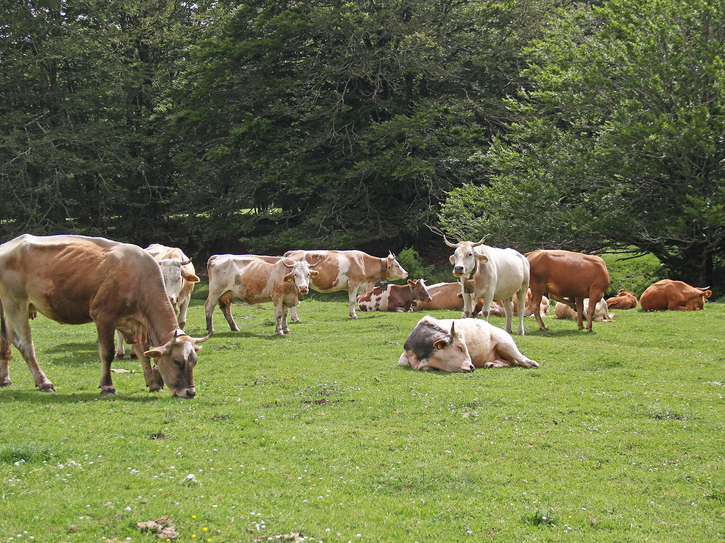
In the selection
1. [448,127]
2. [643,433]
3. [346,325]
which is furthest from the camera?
[448,127]

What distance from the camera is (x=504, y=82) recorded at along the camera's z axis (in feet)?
111

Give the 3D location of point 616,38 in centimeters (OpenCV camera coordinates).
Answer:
(1038, -952, 2617)

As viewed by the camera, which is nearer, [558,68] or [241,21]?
[558,68]

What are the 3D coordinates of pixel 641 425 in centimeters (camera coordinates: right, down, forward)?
(366, 203, 842)

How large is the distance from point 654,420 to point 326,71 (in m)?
25.3

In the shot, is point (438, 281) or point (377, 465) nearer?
point (377, 465)

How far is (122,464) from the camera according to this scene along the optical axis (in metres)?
6.48

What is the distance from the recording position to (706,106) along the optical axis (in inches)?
827

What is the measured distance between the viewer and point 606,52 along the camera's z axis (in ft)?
80.7

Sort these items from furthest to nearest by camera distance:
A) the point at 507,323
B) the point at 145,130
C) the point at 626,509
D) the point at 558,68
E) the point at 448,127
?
the point at 145,130 > the point at 448,127 > the point at 558,68 > the point at 507,323 > the point at 626,509

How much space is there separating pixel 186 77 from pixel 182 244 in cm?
1013

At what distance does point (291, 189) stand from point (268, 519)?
26856mm

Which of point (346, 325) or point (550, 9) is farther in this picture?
point (550, 9)

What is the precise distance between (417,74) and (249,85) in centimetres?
844

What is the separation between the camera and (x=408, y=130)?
29.6 m

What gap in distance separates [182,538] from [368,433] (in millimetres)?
3409

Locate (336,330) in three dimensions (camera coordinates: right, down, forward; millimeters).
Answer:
(-737, 1665, 18173)

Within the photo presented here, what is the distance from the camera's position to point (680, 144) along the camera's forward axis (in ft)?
69.6

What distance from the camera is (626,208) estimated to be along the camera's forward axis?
23695 mm

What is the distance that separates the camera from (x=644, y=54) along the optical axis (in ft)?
74.5

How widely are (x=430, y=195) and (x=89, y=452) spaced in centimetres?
2449

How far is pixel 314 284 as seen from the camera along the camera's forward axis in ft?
72.9
